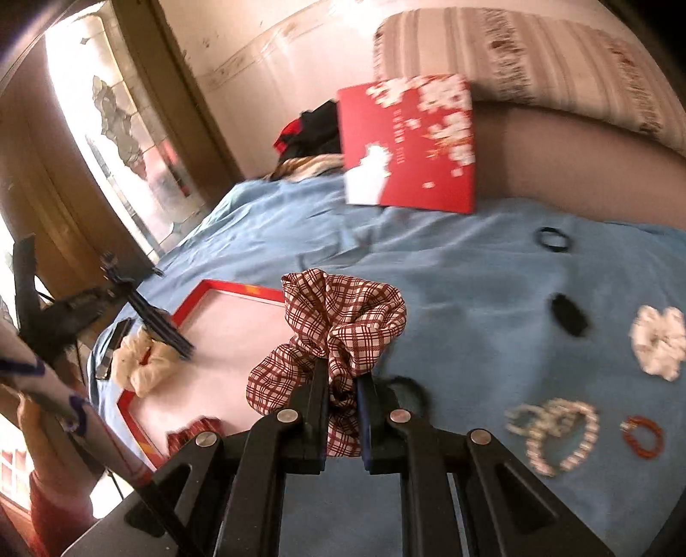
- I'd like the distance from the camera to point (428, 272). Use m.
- About 0.295 m from the camera.
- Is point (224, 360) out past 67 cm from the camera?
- no
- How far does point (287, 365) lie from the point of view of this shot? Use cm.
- Point (287, 365) sits about 12.7 cm away.
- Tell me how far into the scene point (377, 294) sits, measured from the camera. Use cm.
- 12.6 cm, roughly.
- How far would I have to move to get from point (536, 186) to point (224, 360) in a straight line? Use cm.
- Roughly 56.8 cm.
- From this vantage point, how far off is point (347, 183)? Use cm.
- Around 46.2 cm.
